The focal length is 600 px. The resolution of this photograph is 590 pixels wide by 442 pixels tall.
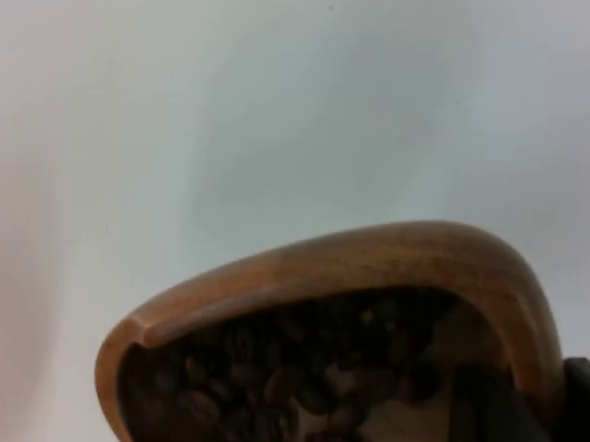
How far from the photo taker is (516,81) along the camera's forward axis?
259 millimetres

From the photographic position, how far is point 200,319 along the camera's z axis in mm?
110

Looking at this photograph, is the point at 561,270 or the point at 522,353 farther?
the point at 561,270

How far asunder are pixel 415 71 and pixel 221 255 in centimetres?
11.6

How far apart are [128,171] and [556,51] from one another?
7.51 inches

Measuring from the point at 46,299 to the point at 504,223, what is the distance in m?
0.204

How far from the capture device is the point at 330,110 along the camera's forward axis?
10.41 inches

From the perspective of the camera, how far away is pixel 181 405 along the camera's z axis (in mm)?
125

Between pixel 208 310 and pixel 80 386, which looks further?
pixel 80 386

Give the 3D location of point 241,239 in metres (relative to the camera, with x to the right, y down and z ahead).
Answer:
(-0.024, 0.008, 0.266)

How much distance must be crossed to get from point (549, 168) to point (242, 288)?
192 millimetres

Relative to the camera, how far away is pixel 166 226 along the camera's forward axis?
0.881ft

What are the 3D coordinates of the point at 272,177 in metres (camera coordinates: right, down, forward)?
(-0.010, -0.019, 0.266)

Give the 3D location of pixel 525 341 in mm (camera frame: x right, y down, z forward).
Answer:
(39, 21, 103)

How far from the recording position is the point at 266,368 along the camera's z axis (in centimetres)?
12.1

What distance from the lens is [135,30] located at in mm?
272

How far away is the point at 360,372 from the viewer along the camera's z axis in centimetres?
12.1

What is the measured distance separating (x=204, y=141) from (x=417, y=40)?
0.102 metres

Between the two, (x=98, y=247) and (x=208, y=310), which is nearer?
(x=208, y=310)

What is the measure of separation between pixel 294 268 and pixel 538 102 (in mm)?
191

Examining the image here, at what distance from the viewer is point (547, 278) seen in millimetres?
256
